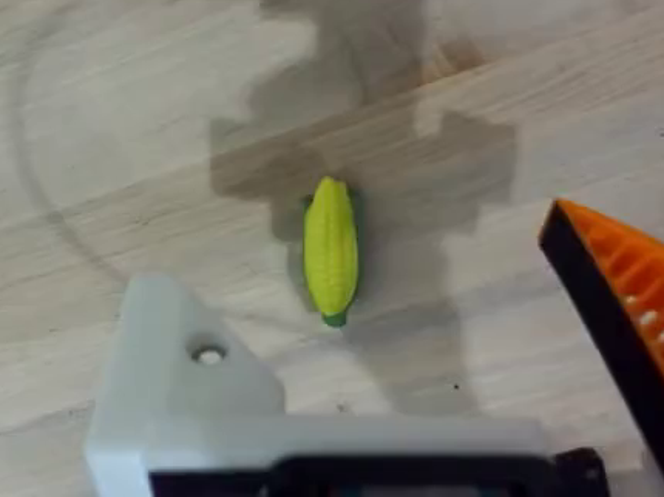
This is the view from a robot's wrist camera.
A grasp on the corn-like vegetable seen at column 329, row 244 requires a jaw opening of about 3.4 cm.
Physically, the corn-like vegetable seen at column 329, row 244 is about 9.1 cm in length.
